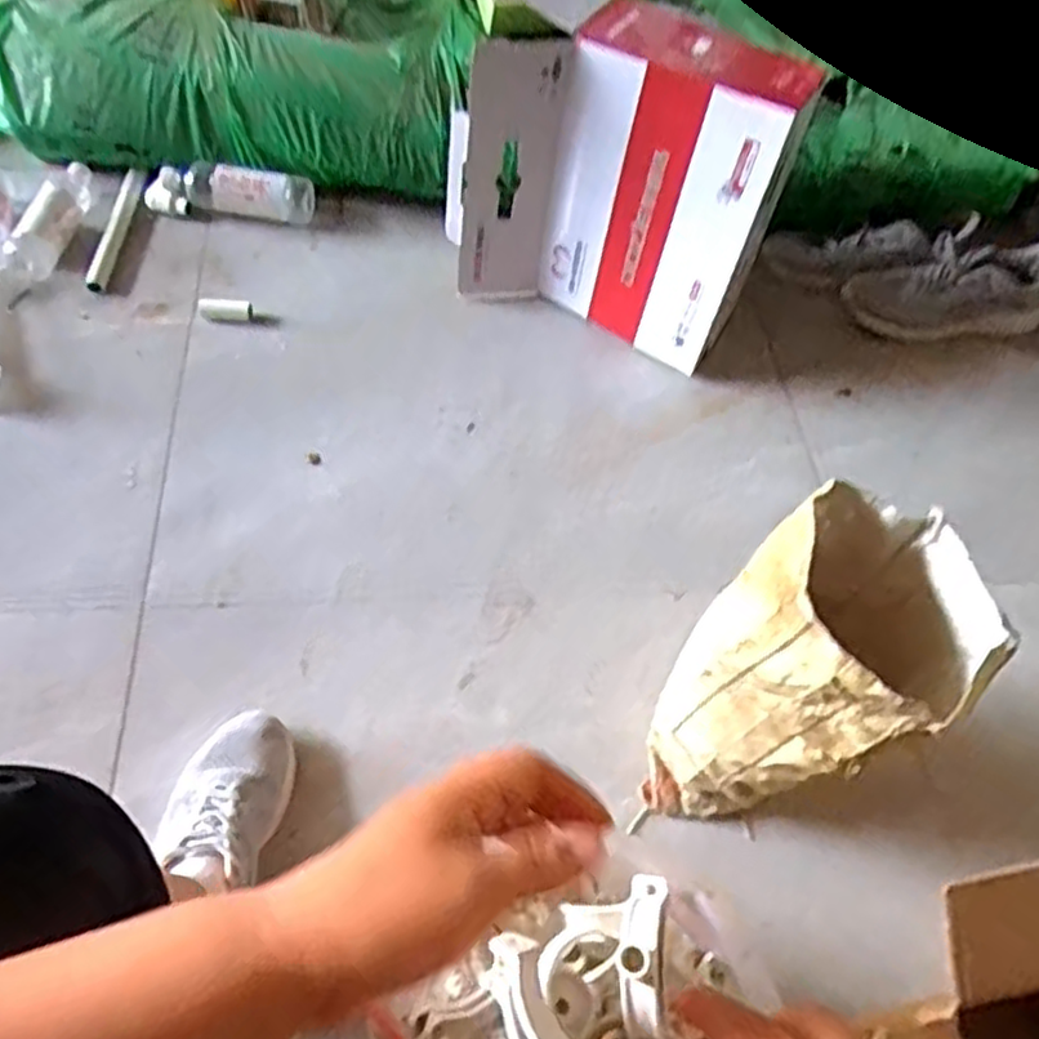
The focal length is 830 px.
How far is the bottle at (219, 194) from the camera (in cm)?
129.5
